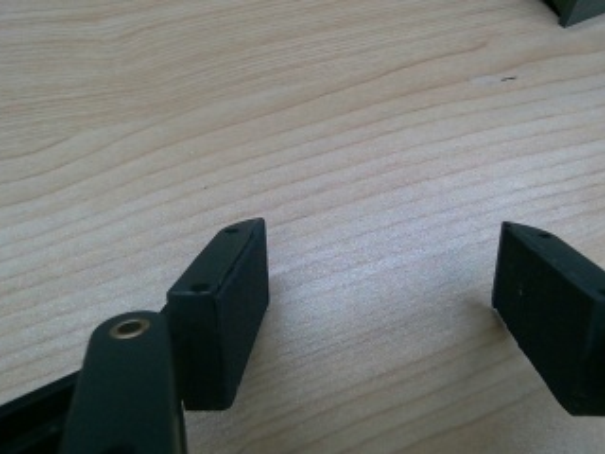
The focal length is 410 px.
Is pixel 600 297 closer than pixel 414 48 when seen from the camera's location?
Yes

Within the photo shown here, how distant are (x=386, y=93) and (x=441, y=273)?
72 millimetres

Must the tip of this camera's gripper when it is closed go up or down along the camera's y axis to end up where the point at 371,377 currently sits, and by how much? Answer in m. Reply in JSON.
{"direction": "down", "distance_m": 0.029}

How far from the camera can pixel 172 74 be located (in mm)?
157

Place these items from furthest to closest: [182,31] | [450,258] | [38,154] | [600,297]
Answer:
[182,31] → [38,154] → [450,258] → [600,297]

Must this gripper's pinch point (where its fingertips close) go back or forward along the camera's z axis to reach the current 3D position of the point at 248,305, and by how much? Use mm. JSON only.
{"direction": "back", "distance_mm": 32}

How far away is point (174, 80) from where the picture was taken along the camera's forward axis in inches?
6.11

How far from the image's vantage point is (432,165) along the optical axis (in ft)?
0.43

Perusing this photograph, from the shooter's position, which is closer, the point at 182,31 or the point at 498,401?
the point at 498,401

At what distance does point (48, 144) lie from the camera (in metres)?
0.14

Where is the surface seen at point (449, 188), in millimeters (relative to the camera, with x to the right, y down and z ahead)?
(46, -12, 126)

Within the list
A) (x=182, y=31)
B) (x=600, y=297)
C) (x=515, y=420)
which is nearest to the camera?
(x=600, y=297)

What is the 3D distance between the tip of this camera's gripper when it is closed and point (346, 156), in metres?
0.04

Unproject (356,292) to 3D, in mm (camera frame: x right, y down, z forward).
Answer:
(15, 18, 111)

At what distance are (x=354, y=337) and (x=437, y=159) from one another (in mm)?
65

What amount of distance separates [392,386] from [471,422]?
2.0 cm

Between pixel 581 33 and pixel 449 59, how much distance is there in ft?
0.20

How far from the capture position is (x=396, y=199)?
12.5 centimetres

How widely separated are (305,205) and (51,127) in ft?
0.30

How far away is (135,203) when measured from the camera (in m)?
0.13

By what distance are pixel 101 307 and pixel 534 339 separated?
0.344ft

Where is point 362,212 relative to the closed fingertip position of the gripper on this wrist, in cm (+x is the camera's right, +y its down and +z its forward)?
(-0.3, -1.2, 1.1)

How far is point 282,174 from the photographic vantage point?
0.13m

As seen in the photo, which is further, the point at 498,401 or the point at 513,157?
the point at 513,157

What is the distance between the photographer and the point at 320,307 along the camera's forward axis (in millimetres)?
109

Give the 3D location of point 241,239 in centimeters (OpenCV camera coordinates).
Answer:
(-1.2, 0.2, 8.4)

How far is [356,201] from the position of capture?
12.5 centimetres
